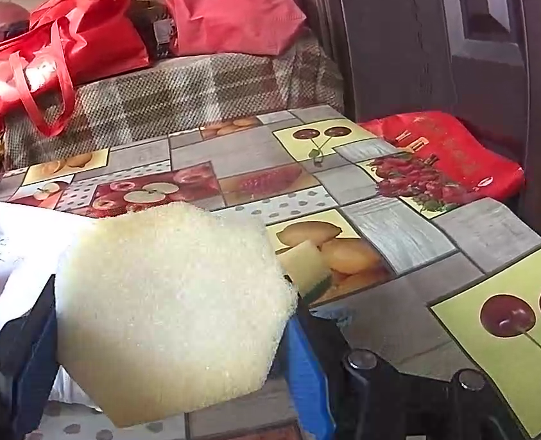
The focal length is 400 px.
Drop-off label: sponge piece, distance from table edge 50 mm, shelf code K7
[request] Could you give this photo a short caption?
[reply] Gripper holding a pale spongy piece over a fruit-print tablecloth
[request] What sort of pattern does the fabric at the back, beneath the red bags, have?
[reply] It has a plaid pattern in brownish and grey tones.
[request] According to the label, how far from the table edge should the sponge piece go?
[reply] 50 mm
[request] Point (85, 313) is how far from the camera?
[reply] about 9.1 centimeters
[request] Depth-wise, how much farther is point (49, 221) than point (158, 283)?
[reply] about 24.9 centimeters
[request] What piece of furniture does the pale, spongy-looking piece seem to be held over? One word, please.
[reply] Table
